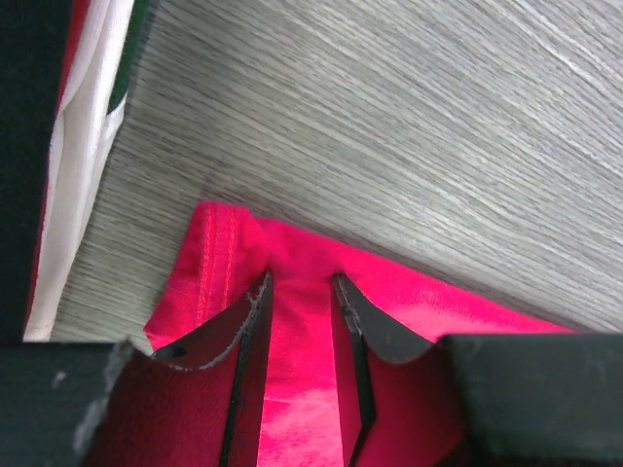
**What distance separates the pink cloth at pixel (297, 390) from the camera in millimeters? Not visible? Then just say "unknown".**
166 millimeters

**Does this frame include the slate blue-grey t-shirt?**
no

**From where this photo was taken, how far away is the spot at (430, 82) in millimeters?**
142 millimeters

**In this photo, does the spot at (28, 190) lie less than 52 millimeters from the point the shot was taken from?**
no

